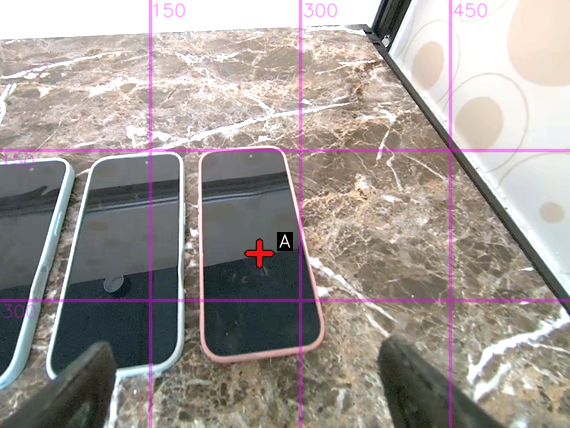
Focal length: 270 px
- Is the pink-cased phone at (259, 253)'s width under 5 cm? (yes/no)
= no
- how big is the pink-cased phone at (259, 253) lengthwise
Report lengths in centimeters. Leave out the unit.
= 14.8
